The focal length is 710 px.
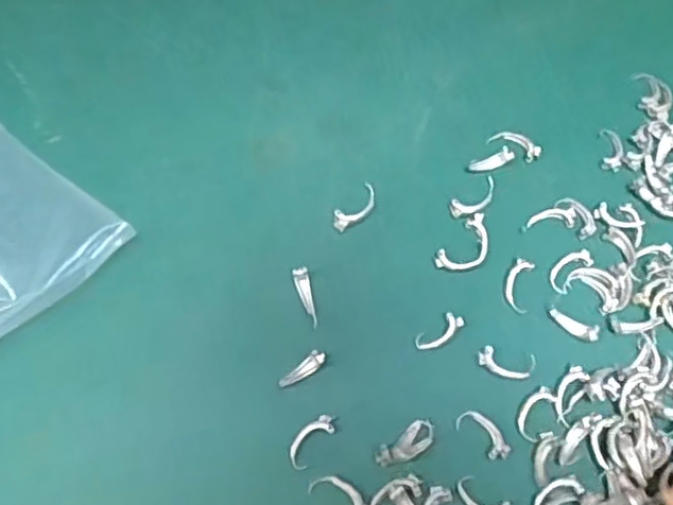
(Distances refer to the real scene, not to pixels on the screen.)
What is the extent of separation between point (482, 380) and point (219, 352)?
0.342 ft

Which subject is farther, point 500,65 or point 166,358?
point 500,65

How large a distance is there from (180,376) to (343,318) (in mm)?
68

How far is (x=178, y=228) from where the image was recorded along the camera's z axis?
1.000 ft

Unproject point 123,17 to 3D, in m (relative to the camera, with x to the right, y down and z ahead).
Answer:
(-0.106, -0.117, 0.353)

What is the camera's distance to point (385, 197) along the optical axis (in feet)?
1.014

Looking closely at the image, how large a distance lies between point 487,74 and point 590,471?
187 millimetres

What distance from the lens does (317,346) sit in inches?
11.05

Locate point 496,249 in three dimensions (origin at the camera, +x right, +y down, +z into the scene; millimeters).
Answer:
(67, -1, 298)

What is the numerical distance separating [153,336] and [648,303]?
201 millimetres

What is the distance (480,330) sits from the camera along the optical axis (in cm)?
28.4

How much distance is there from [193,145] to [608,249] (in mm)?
187

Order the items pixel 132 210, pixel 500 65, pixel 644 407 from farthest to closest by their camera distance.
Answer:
1. pixel 500 65
2. pixel 132 210
3. pixel 644 407

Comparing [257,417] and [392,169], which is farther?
[392,169]

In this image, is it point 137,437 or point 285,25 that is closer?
point 137,437

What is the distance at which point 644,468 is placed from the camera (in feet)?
0.856

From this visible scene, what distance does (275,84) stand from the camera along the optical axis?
0.337 meters

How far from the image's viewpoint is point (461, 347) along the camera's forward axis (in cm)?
28.2

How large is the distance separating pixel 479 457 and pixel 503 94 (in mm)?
169

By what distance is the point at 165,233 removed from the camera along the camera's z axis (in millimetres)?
304

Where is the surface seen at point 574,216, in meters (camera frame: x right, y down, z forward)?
(0.102, -0.015, 0.304)

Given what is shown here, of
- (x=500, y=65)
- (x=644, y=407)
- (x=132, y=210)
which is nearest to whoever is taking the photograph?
(x=644, y=407)

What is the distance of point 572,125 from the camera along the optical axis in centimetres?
32.7
